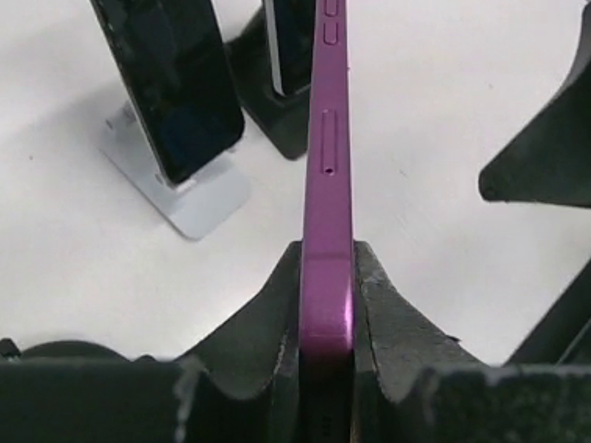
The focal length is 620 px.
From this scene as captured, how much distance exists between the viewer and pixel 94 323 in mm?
413

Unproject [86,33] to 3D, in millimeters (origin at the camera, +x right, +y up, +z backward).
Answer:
(-167, 150, -493)

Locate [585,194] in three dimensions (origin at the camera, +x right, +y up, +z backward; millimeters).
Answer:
(120, 11, -245)

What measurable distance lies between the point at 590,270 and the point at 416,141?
0.20m

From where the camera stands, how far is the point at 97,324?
1.355ft

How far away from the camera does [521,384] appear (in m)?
0.03

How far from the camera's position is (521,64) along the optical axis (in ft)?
2.03

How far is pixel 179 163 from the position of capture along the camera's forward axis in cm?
40.2

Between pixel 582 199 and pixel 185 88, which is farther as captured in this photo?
pixel 185 88

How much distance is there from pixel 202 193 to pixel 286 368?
0.39 m

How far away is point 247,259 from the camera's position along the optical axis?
1.500ft

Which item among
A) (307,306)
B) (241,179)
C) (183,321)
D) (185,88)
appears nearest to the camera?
(307,306)

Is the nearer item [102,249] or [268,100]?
[102,249]

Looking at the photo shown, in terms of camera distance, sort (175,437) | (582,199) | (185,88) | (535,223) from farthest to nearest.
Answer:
(535,223) → (185,88) → (582,199) → (175,437)

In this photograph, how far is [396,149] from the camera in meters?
0.53

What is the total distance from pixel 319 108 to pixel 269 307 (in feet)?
0.13

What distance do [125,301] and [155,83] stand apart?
5.87 inches

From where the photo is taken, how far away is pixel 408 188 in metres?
0.52

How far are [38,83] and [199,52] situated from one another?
158mm

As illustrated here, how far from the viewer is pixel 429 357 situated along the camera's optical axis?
7.9 centimetres

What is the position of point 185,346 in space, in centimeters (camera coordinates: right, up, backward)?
(-7.3, -8.3, -42.2)

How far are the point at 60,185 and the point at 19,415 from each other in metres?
0.43

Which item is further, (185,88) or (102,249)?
(102,249)
